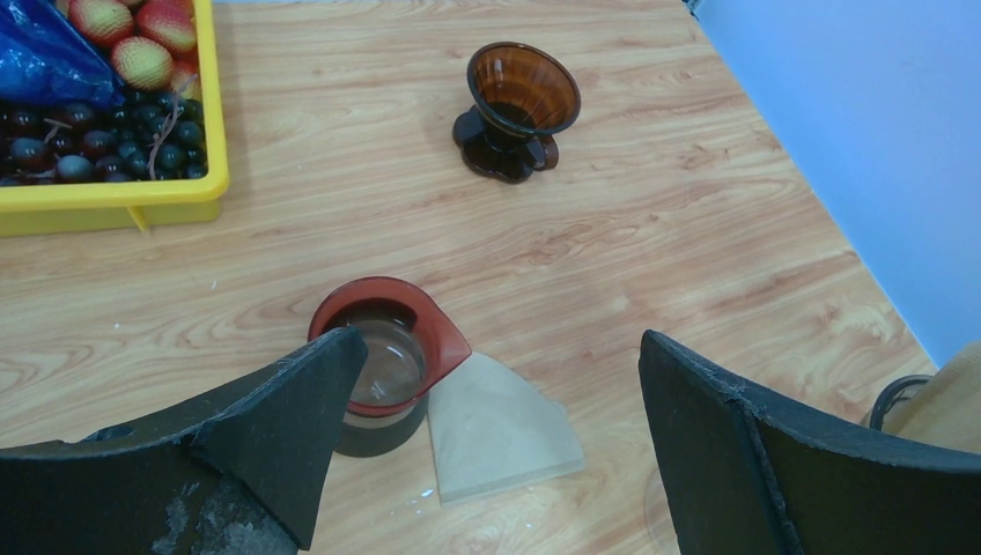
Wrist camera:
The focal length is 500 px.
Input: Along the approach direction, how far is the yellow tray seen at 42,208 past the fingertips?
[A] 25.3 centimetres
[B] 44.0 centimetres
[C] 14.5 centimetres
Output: C
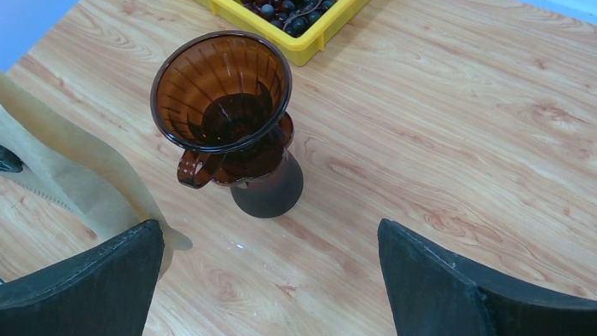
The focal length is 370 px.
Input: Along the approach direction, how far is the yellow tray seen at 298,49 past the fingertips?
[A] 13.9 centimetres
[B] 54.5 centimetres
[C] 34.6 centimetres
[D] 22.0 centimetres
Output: C
